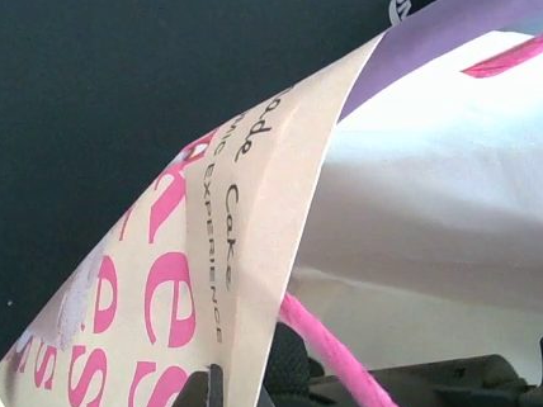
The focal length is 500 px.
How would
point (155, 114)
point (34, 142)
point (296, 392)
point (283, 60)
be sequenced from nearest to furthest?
point (296, 392)
point (34, 142)
point (155, 114)
point (283, 60)

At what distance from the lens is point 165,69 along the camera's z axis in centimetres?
38.8

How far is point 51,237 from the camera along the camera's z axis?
1.047ft

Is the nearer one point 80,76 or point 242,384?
point 242,384

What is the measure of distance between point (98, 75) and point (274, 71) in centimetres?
15.2

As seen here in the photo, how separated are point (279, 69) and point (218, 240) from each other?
1.197 feet

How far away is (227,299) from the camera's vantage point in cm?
9.1

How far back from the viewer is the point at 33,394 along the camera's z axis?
0.177m

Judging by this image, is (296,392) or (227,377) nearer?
(227,377)

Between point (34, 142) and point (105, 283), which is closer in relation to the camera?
point (105, 283)

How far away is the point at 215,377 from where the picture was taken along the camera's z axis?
3.31 inches

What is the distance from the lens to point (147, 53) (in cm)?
38.4

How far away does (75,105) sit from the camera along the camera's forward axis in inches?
13.65

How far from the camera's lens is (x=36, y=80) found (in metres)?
0.337

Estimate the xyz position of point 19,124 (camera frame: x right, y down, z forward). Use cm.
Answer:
(-17.2, -5.4, 32.5)

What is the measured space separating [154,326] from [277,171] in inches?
2.13

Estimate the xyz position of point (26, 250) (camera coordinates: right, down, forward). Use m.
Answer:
(-0.161, 0.031, 0.310)

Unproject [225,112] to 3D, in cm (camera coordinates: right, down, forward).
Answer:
(-3.8, -7.4, 40.5)

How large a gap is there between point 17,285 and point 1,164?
3.21 inches

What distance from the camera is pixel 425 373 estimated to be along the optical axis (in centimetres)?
17.4

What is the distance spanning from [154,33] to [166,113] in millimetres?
67

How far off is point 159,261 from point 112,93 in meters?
0.276

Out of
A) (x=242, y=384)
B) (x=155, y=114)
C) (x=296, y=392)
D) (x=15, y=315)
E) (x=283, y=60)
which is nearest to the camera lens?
(x=242, y=384)
